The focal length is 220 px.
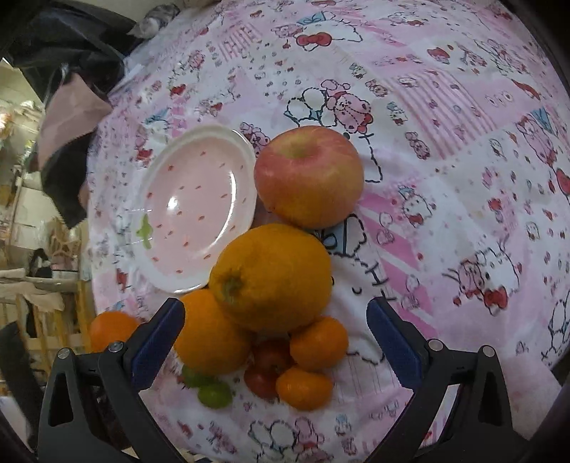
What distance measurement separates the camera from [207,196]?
0.246 metres

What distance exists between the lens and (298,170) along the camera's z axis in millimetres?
137

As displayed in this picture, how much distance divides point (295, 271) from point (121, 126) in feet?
1.731

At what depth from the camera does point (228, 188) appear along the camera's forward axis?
23.5 centimetres

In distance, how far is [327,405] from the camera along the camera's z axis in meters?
0.147

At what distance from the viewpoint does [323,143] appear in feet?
0.453

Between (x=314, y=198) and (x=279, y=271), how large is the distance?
0.053m

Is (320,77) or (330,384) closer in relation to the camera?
(330,384)

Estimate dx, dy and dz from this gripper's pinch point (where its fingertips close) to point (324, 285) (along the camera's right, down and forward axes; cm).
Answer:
(2.9, -0.6, 0.7)

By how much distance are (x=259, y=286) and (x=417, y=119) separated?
0.652ft

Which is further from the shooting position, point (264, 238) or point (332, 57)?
point (332, 57)

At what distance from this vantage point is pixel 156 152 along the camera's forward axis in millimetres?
299

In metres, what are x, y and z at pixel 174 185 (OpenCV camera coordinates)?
(-0.139, -0.070, 0.271)

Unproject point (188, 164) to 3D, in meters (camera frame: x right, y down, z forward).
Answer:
(-0.117, -0.097, 0.266)

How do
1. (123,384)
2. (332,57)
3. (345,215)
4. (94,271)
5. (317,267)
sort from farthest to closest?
(94,271), (332,57), (345,215), (317,267), (123,384)

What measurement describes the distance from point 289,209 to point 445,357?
12.5 centimetres

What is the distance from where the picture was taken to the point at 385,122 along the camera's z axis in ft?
0.553

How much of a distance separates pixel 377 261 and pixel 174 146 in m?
0.277

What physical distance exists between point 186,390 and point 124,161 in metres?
0.403

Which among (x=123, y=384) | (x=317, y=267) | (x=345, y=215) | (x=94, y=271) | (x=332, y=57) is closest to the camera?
(x=123, y=384)

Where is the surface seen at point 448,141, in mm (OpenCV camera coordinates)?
(154, -85, 137)

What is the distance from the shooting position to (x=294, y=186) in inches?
5.45

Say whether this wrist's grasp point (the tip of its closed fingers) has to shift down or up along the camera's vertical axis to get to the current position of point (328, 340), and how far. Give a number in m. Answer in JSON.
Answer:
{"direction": "down", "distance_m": 0.037}

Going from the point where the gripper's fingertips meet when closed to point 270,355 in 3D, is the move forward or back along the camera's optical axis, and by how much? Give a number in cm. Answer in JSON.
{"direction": "forward", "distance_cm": 2.9}

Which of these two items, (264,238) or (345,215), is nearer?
(264,238)

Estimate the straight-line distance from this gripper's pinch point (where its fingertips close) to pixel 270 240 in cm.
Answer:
3.5

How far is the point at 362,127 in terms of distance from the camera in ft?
0.593
